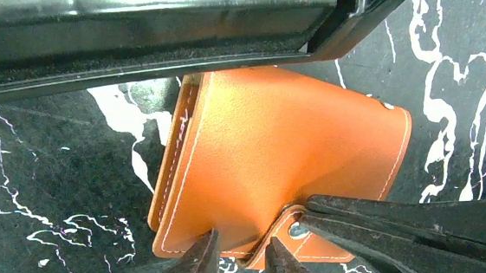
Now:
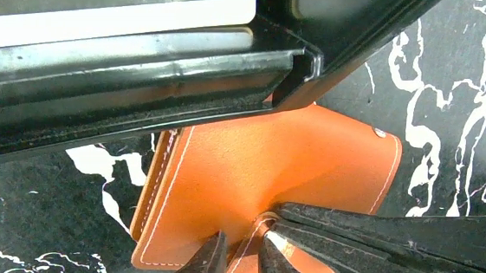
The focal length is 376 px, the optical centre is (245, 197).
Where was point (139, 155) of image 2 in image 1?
[169, 114]
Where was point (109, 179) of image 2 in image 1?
[139, 139]
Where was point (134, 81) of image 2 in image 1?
[188, 6]
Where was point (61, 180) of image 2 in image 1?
[93, 137]
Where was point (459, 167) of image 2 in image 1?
[473, 145]
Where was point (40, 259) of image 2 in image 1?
[68, 221]
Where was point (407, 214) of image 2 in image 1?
[423, 192]
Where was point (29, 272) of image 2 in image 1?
[57, 235]
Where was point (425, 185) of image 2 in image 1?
[441, 162]
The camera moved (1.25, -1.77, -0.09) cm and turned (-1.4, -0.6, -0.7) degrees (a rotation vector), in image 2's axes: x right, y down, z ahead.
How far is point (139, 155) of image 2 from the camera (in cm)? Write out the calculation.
Same point in image 1: (169, 114)
Lens distortion: small
With the camera's turn undone = (169, 114) rotated by (1.4, 0.6, 0.7) degrees = (174, 104)
Disparity in y = 104 − 155 = -51 px
Pixels from centre = 104 − 197 = -93 px
Depth = (focal length × move down − pixels from centre × move ahead) / disparity = (376 × (-1.77) − (-93) × (-0.09)) / (-51) = (-665.52 − 8.37) / (-51) = -673.89 / (-51) = 13.2 cm
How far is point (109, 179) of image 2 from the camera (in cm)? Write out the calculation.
Same point in image 1: (139, 139)
Lens distortion: small
With the camera's turn undone = (139, 139) rotated by (1.4, 0.6, 0.7) degrees = (144, 128)
Disparity in y = 128 − 179 = -51 px
Pixels from centre = 128 − 197 = -69 px
Depth = (focal length × move down − pixels from centre × move ahead) / disparity = (376 × (-1.77) − (-69) × (-0.09)) / (-51) = (-665.52 − 6.21) / (-51) = -671.73 / (-51) = 13.2 cm
